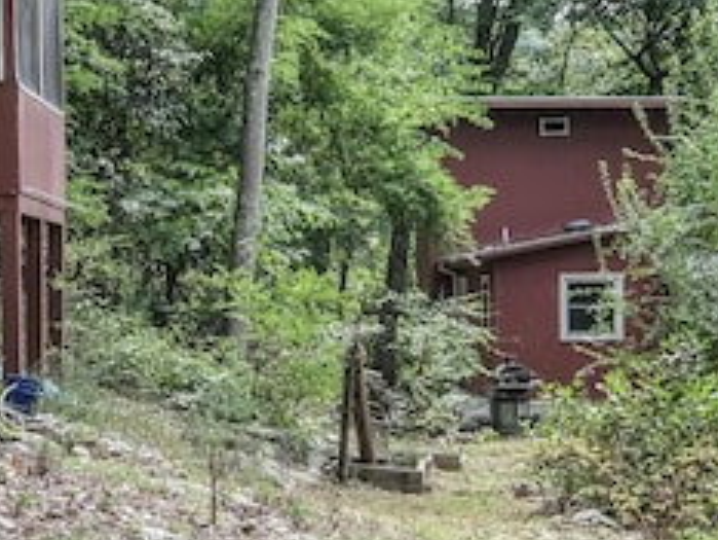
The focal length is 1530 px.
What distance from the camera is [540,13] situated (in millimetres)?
32674

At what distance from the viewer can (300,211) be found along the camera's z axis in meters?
17.8

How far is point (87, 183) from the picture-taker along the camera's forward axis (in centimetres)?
1598

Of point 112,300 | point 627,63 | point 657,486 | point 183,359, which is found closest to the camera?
point 657,486

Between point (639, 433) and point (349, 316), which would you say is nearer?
point (639, 433)

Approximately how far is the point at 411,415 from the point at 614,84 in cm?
1933

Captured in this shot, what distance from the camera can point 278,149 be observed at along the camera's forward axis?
18.5 m

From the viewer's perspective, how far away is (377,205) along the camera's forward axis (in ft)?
66.8

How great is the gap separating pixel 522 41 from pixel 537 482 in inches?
1046

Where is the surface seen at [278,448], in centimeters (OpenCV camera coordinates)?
(-73, 163, 1391)

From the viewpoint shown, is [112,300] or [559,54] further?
[559,54]

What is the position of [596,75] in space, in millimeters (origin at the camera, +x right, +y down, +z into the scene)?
(5736, -4711, 37667)

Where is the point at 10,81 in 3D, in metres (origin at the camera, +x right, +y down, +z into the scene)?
(-2.51, -1.36, 10.94)

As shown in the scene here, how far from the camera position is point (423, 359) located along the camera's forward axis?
1865 cm

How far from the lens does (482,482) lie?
14556 millimetres

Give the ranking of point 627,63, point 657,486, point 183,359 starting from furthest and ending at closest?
1. point 627,63
2. point 183,359
3. point 657,486

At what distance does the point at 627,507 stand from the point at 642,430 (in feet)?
2.88

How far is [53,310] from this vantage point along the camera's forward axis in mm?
13825

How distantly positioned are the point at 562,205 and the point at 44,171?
1900cm

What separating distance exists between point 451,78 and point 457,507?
11.1 meters

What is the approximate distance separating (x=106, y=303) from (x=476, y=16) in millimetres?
21878

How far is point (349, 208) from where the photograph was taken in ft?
66.2
